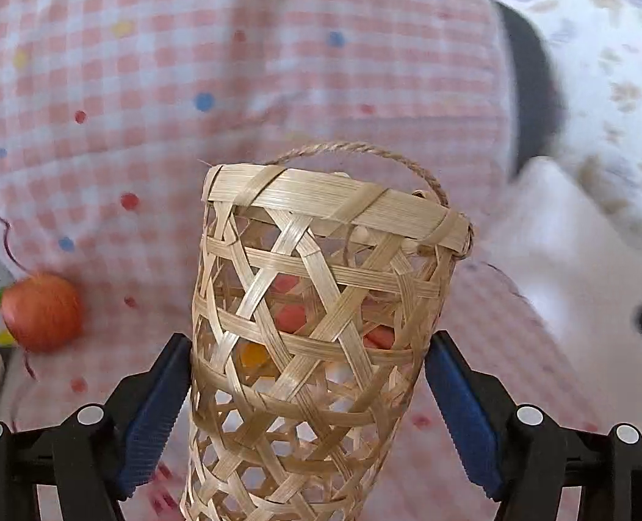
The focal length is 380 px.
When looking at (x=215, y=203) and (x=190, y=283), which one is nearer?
(x=215, y=203)

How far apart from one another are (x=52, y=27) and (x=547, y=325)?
56.3 centimetres

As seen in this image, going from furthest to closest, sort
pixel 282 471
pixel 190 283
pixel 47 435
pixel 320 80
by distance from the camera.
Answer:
pixel 190 283, pixel 320 80, pixel 282 471, pixel 47 435

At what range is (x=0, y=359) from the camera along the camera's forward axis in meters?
0.24

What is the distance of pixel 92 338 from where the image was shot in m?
0.30

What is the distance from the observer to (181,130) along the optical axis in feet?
0.85

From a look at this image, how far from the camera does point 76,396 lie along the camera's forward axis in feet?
0.79

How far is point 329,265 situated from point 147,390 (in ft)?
0.18

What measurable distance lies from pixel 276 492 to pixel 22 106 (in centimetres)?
31.0

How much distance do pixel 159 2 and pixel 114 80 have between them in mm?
71

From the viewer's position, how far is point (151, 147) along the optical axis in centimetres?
25.7

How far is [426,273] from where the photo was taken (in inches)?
3.59

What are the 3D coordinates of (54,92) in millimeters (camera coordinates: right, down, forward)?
(-205, -127, 214)

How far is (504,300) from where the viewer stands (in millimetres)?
410

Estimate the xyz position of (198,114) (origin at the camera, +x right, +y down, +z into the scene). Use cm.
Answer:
(-9.3, -11.0, 25.9)

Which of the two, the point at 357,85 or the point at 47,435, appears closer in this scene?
the point at 47,435

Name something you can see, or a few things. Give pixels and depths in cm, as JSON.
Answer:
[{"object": "woven basket", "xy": [317, 351], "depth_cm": 8.5}]

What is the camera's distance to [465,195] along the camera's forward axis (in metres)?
0.43
